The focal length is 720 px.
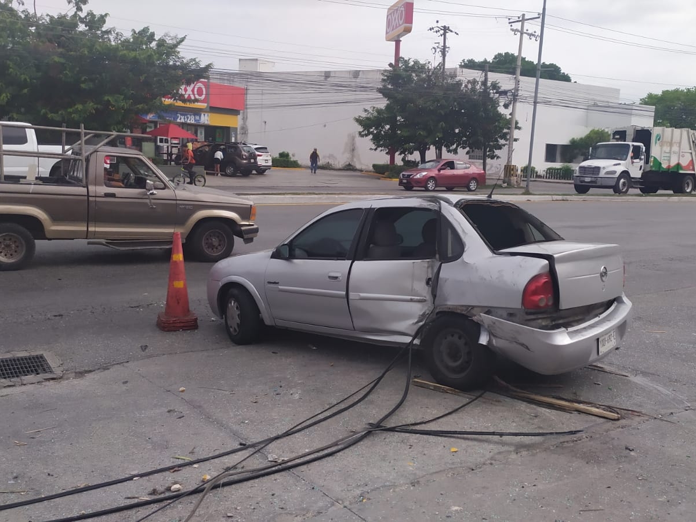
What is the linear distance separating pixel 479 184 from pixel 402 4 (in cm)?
2174

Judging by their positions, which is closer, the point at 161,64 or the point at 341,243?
the point at 341,243

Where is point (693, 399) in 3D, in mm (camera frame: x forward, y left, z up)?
(5676, -2706, -1088)

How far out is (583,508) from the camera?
3839 mm

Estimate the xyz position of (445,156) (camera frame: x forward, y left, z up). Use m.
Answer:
(56.96, -7.70, 8.25)

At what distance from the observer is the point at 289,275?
671cm

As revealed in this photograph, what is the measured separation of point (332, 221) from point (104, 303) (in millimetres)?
3681

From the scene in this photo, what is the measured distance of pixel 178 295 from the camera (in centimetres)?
773

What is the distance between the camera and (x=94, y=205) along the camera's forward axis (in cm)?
1074

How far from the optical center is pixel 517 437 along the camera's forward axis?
482cm

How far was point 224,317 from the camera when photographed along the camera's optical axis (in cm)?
735

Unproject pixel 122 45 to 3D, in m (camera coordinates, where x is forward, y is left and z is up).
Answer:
(30.71, 9.63, 9.19)

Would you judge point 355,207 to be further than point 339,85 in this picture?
No

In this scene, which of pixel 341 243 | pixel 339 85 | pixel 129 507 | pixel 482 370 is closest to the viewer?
pixel 129 507

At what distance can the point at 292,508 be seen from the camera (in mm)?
3840

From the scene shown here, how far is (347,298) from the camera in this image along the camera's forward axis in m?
6.26

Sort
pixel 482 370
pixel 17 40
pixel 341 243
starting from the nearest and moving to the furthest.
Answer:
pixel 482 370, pixel 341 243, pixel 17 40

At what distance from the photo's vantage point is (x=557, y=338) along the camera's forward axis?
523 centimetres

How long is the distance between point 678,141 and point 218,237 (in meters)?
33.7

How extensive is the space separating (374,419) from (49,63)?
28255 millimetres

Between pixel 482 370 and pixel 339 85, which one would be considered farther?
pixel 339 85

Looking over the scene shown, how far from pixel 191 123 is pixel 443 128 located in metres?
16.8

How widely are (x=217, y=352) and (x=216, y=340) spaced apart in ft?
1.53
